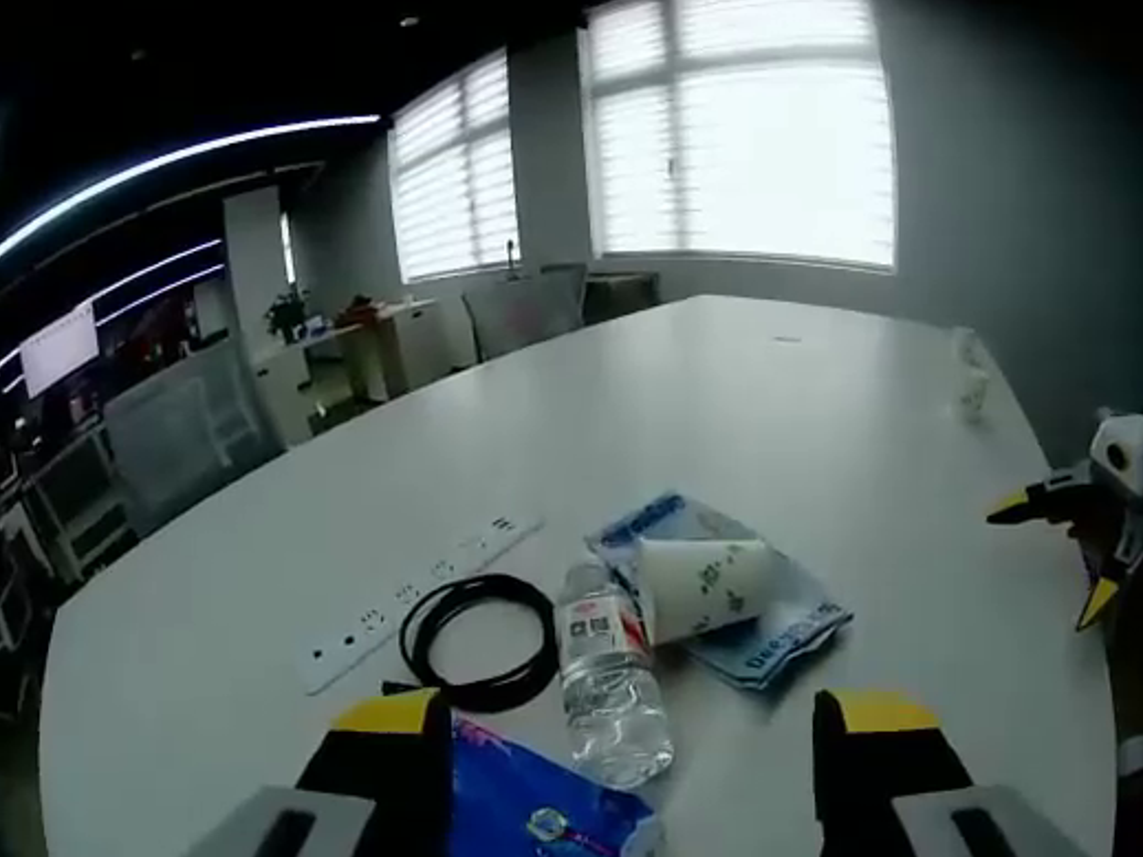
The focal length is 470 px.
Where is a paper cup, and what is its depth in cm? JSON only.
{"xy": [699, 587], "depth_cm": 28.2}
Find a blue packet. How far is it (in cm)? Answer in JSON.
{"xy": [551, 847], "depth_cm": 15.8}
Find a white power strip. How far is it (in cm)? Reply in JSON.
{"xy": [340, 648], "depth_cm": 31.2}
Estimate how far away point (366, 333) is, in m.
2.813
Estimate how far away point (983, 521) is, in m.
0.408
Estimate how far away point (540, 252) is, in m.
2.685
